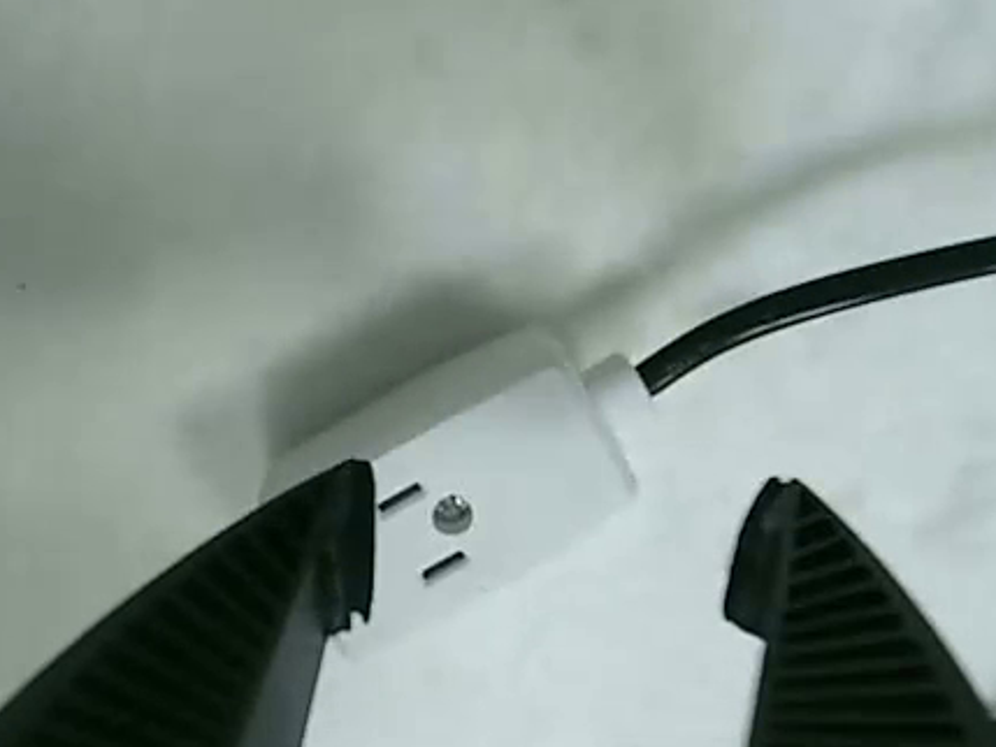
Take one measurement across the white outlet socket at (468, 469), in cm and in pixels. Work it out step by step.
True span ≈ 3.5 cm
Opposite edges: (417, 379), (525, 569)
Span in the image = √((525 - 417)² + (569 - 379)²) = 219 px
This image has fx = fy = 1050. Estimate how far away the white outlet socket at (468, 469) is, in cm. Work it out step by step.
Distance = focal length × true span / span in the image = 1050 × 3.5 / 219 = 16.8 cm
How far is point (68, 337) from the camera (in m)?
0.160
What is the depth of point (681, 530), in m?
0.177
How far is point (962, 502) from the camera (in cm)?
17.7
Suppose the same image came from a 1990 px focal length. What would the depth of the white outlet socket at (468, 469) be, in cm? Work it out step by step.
Distance = focal length × true span / span in the image = 1990 × 3.5 / 219 = 31.8 cm
